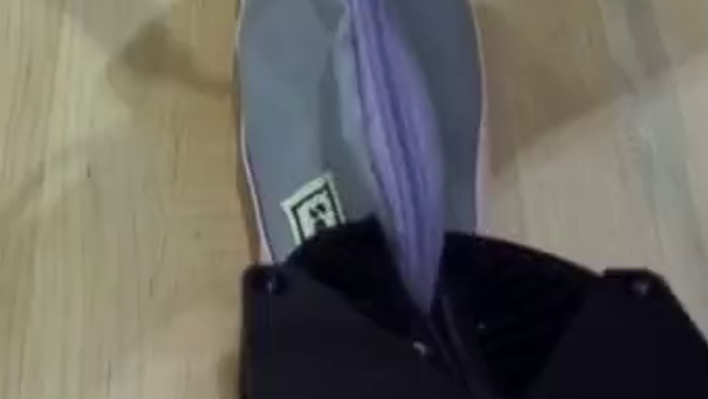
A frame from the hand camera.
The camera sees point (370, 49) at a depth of 21 cm.
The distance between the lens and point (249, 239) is 28 cm.
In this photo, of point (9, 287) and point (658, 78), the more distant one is point (658, 78).
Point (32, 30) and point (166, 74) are 6 cm apart.
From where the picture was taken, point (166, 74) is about 30 cm away.
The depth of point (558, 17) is 34 cm.
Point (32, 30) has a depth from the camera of 30 cm.
